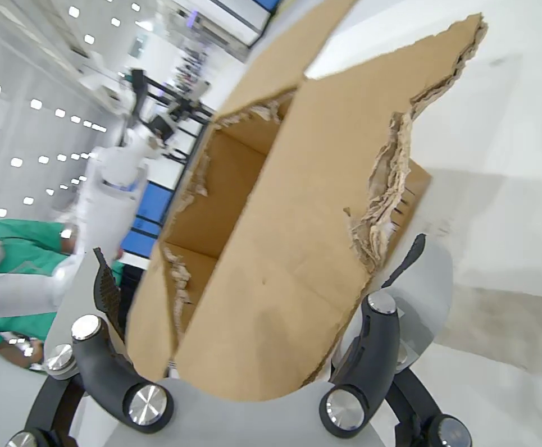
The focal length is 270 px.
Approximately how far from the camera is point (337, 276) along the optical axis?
4.61 inches

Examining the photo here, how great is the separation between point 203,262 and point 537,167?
0.42 meters

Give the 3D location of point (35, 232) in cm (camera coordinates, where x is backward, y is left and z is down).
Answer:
(-94.1, 88.7, 3.5)

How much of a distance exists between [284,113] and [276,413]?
0.25 metres

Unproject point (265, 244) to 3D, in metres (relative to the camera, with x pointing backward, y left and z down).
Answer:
(-0.168, 0.006, 0.014)

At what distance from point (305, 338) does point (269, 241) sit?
63mm

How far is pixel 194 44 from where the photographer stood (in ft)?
15.06

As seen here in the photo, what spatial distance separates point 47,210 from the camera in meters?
4.91

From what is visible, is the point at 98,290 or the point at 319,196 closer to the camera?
the point at 98,290

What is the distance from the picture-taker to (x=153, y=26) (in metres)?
4.41

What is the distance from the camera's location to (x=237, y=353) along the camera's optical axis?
6.02 inches

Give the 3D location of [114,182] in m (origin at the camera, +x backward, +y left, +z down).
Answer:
(-0.517, 0.316, -0.079)

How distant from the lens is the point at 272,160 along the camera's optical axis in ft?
0.64

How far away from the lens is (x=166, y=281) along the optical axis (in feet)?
1.04

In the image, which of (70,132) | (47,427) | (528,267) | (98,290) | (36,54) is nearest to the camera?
(47,427)

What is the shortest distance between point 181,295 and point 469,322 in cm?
26.4

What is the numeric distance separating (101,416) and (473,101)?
2.009ft

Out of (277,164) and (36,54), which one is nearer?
(277,164)

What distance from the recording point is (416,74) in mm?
112

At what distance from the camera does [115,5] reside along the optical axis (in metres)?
4.14

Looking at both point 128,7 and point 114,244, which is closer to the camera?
point 114,244

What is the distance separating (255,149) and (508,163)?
1.168 ft

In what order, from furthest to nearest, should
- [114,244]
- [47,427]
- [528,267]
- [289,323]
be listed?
1. [114,244]
2. [528,267]
3. [289,323]
4. [47,427]
